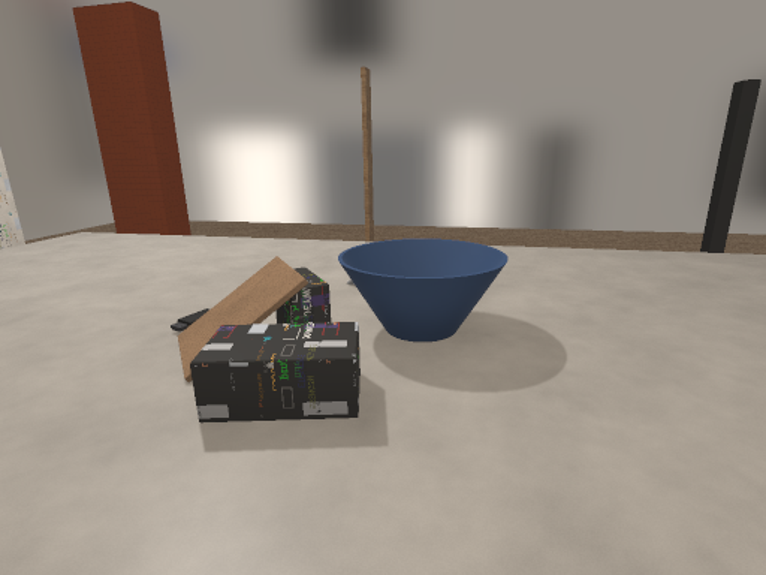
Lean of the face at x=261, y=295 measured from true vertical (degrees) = 57
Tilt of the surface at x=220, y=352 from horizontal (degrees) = 0
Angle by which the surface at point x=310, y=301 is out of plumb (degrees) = 0
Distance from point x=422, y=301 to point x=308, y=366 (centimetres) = 12
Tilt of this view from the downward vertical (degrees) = 73
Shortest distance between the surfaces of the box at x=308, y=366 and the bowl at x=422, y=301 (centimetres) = 4
